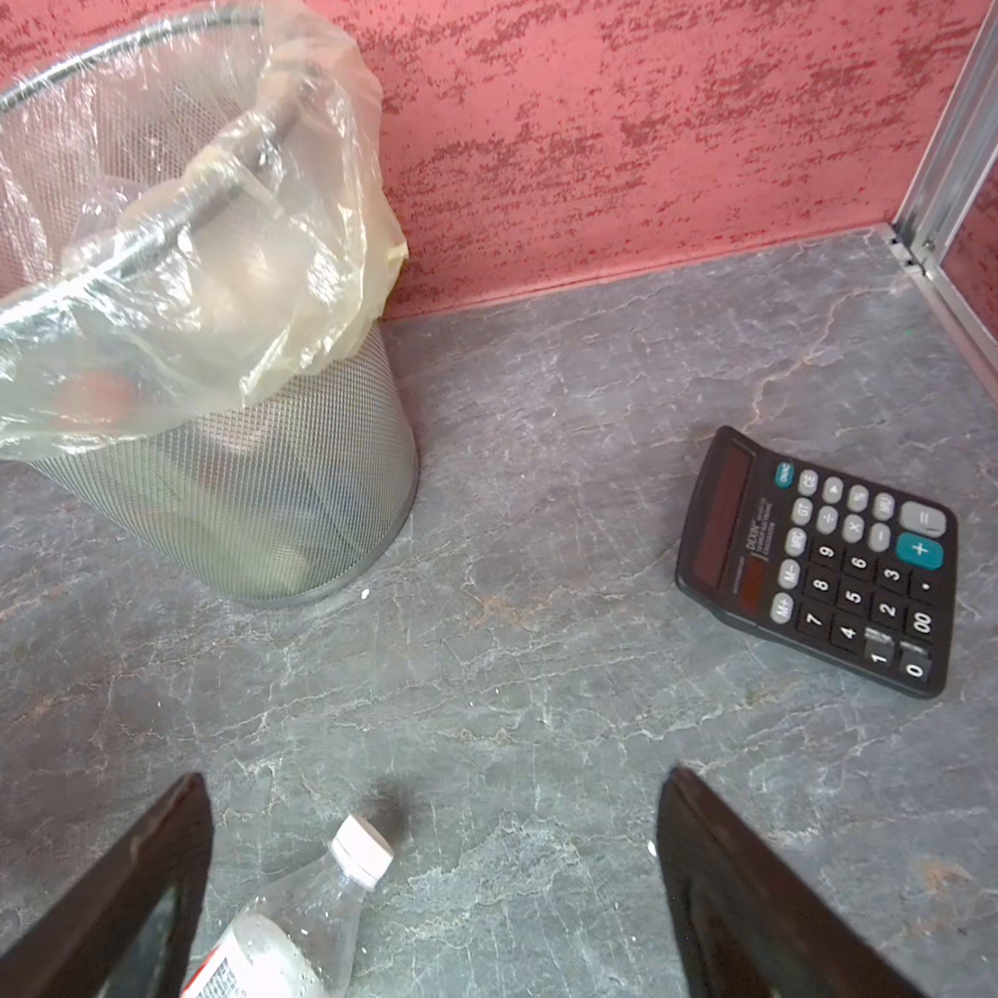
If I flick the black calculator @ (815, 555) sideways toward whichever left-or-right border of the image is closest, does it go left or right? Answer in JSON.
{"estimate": "right"}
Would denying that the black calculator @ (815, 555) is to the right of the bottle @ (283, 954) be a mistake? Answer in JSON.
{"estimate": "yes"}
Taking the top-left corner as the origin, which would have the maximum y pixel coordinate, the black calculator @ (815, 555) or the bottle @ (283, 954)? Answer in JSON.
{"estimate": "the bottle"}
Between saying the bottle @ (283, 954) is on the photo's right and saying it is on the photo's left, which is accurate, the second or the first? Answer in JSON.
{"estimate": "the second"}
